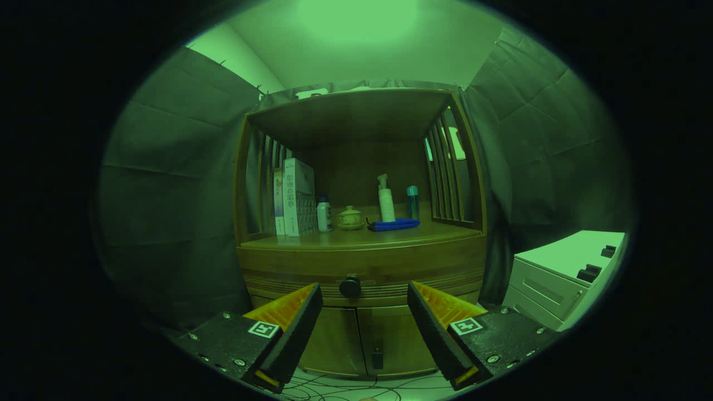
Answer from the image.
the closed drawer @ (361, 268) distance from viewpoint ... 31 centimeters
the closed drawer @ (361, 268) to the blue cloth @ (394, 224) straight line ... 22 centimeters
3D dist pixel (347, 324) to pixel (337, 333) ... 4 centimeters
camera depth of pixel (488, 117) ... 92 centimeters
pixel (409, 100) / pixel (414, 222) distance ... 38 centimeters
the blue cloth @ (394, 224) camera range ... 49 centimeters
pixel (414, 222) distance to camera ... 50 centimeters
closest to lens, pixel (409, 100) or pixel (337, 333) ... pixel (337, 333)
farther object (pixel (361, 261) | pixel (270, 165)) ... pixel (270, 165)
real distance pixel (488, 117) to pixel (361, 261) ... 141 centimeters
